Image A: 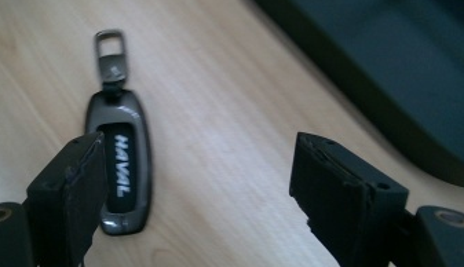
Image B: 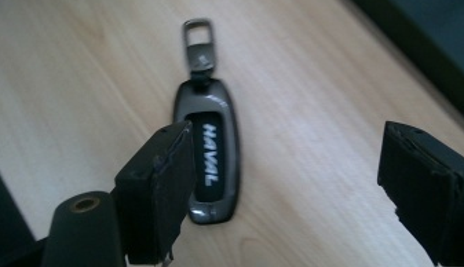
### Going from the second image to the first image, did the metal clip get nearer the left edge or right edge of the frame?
left edge

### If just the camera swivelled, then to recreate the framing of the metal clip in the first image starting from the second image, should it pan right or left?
right

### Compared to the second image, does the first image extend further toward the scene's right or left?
right

